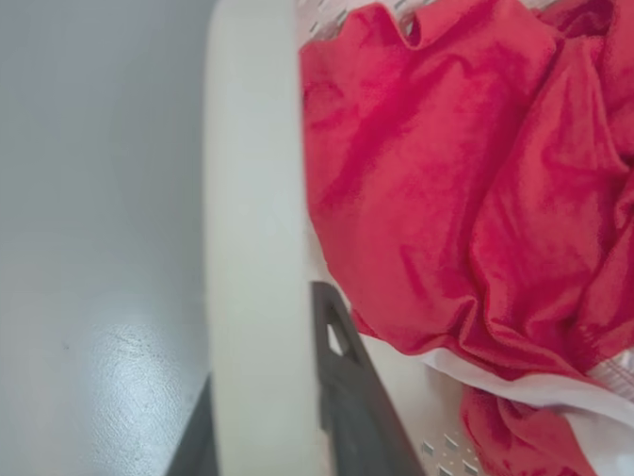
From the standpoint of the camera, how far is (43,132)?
0.269m

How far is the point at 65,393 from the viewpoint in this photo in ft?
0.889

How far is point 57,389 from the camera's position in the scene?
27.1 cm

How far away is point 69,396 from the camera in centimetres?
27.1

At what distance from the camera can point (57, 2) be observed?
26.8 centimetres
